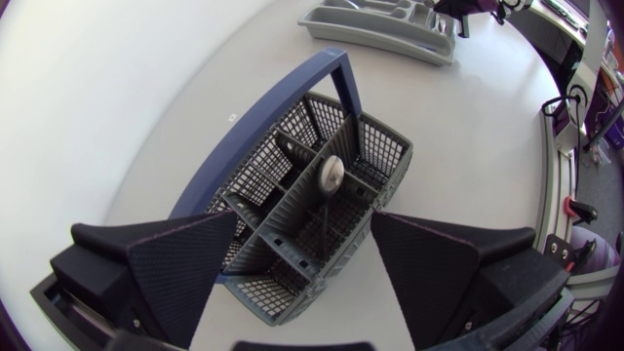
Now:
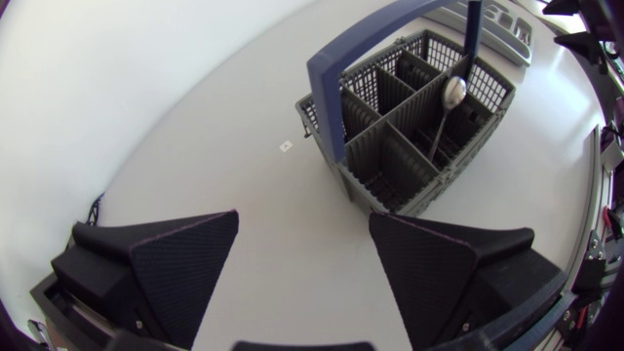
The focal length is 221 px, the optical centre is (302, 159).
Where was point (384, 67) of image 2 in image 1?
[262, 153]
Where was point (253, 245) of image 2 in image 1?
[208, 319]
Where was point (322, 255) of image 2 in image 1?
[260, 322]
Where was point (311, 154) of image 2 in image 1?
hidden
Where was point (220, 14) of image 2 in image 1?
[129, 94]
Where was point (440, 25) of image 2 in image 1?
[344, 45]
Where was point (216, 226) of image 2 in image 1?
on the gripper
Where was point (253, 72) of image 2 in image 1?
[170, 151]
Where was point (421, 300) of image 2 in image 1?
on the gripper
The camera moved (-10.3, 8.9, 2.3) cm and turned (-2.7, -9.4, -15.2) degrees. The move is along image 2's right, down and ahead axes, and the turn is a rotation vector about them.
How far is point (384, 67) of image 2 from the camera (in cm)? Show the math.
In image 1: (262, 153)
Lens distortion: too large to triangulate
Depth ≈ 24.9 cm
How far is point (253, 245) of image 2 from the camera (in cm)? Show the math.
In image 1: (208, 319)
Lens distortion: too large to triangulate
Depth ≈ 29.0 cm
